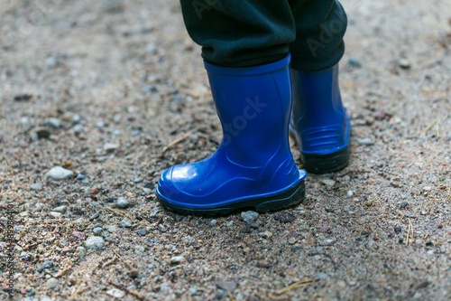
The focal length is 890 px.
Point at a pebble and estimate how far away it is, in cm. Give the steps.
Location: (59, 174)
Endpoints: (45, 174), (73, 173)
Size in pixels = √((73 - 45)² + (174 - 173)²) = 28 px
Real size ≈ 3.8 cm
Distance from the camera = focal length · real size / size in pixels = 890 · 3.8 / 28 = 120.8 cm
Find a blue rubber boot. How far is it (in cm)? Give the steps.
Location: (241, 148)
Endpoints: (210, 215), (288, 56)
Size in pixels = √((288 - 210)² + (215 - 56)²) = 177 px
Real size ≈ 20.9 cm
Distance from the camera = focal length · real size / size in pixels = 890 · 20.9 / 177 = 105.1 cm
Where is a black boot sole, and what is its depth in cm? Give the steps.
Location: (249, 203)
Endpoints: (168, 209), (303, 196)
Size in pixels = √((303 - 168)² + (209 - 196)²) = 136 px
Real size ≈ 16.4 cm
Distance from the camera = focal length · real size / size in pixels = 890 · 16.4 / 136 = 107.3 cm
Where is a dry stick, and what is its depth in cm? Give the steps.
Location: (295, 286)
Endpoints: (276, 293), (312, 280)
Size in pixels = √((312 - 276)² + (293 - 280)²) = 38 px
Real size ≈ 4.1 cm
Distance from the camera = focal length · real size / size in pixels = 890 · 4.1 / 38 = 96.0 cm
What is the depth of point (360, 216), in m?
1.056
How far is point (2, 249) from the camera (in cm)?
103.3
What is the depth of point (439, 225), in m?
1.025
